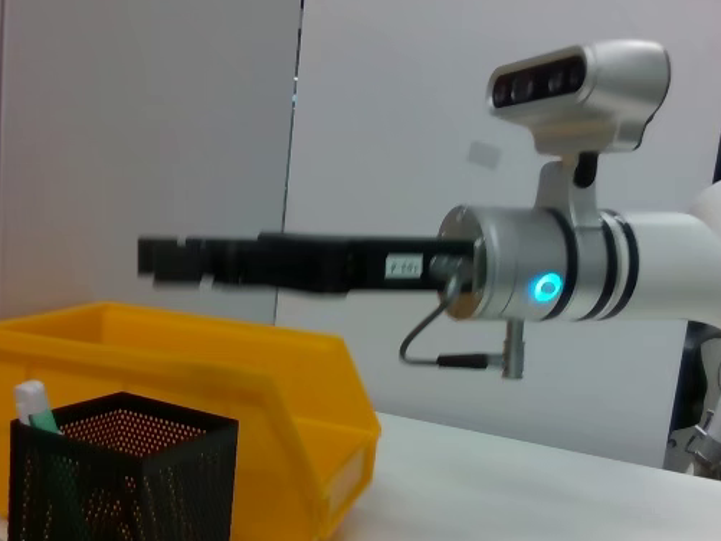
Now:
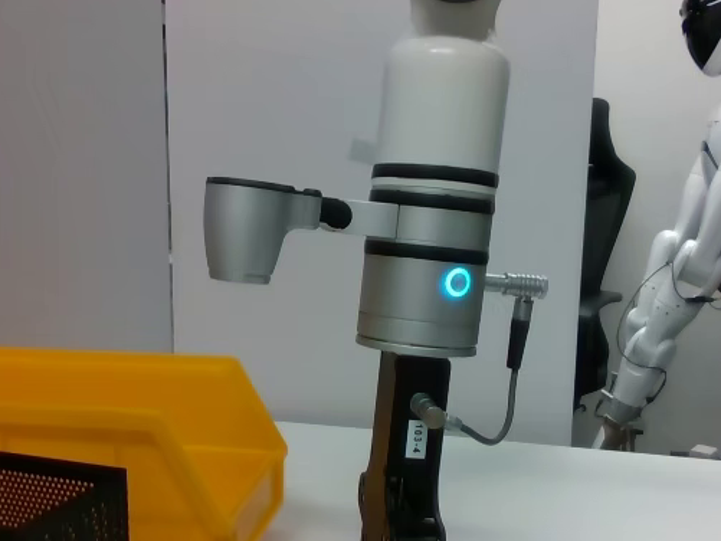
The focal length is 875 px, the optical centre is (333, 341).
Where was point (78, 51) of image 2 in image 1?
[221, 33]
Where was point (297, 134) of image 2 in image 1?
[418, 131]
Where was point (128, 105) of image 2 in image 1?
[260, 90]
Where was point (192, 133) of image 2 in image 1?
[316, 122]
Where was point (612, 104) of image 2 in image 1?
out of view
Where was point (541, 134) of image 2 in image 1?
[667, 151]
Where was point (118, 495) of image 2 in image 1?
[229, 444]
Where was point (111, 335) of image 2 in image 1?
[220, 308]
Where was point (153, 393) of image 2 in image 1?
[259, 362]
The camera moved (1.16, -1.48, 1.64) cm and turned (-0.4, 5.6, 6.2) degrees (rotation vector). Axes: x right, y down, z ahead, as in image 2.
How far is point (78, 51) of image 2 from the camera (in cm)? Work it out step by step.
Match in image 1: (221, 33)
Lens distortion: small
Without the rotation = (221, 33) rotated by (0.4, -5.6, -6.2) degrees = (98, 39)
Parallax in x = 98 - 78 = 20 px
Pixels from centre = 98 - 333 = -235 px
Depth = (focal length * move right - pixels from centre * move ahead) / parallax = (875 * 1.16 - (-235) * 1.64) / 20 = (1015 - (-385.4)) / 20 = 1400.4 / 20 = 70.0 cm
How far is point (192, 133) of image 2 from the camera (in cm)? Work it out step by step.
Match in image 1: (316, 122)
Lens distortion: small
Without the rotation = (316, 122) rotated by (0.4, -5.6, -6.2) degrees = (206, 122)
Parallax in x = 206 - 192 = 14 px
Pixels from centre = 206 - 333 = -127 px
Depth = (focal length * move right - pixels from centre * move ahead) / parallax = (875 * 1.16 - (-127) * 1.64) / 14 = (1015 - (-208.28)) / 14 = 1223.28 / 14 = 87.4 cm
